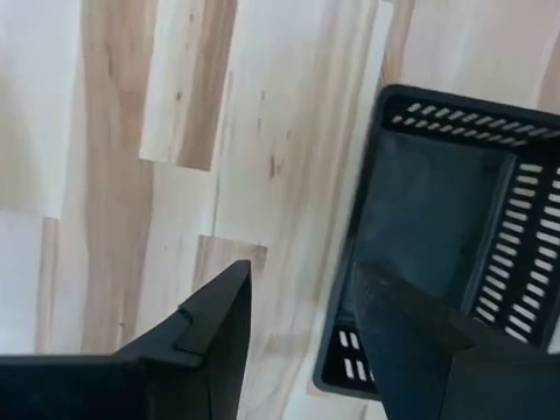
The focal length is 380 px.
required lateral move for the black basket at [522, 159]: Right.
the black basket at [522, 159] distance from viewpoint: 0.216 m.
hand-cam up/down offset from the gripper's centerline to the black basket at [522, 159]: 0.011 m up.
